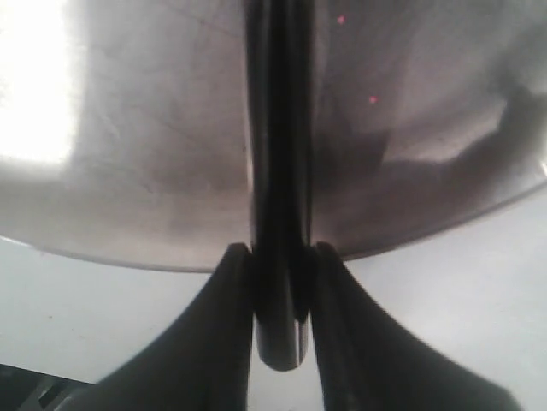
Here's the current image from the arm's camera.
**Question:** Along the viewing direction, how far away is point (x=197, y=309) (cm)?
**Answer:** 8.5

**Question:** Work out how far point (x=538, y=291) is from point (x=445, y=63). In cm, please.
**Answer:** 9.9

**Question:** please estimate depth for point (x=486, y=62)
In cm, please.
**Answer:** 10.0

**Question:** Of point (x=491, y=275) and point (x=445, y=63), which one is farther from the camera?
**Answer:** point (x=491, y=275)

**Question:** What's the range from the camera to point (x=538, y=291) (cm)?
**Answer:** 15.2

